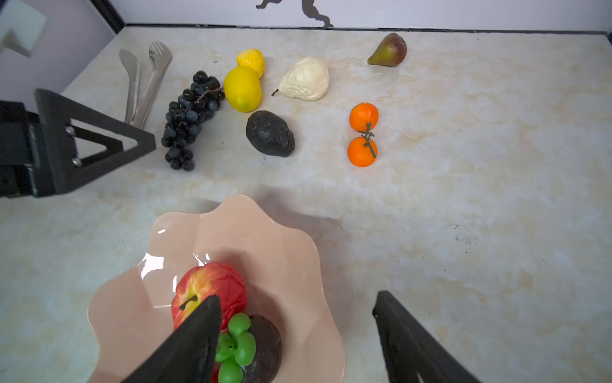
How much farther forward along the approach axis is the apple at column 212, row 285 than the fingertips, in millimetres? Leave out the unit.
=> 82
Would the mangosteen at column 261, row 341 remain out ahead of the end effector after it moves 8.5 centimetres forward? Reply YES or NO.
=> NO.
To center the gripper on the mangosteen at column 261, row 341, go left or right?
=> left
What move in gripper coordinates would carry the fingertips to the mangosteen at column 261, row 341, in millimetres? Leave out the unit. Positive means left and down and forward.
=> [+30, +122, +51]
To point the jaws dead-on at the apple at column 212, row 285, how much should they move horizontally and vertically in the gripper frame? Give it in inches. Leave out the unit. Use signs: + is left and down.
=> [+3.1, +3.5]
